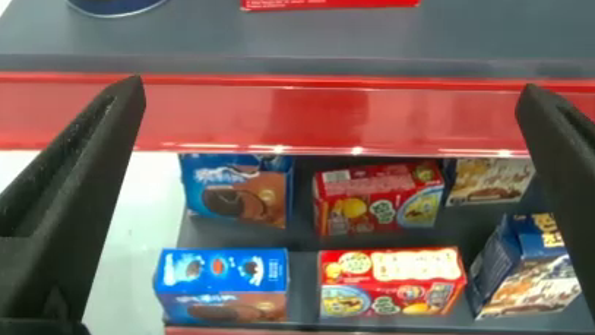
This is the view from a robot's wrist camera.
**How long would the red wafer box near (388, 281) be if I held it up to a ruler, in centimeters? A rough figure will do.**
about 15 centimeters

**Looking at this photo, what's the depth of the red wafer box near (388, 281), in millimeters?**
about 492 millimeters

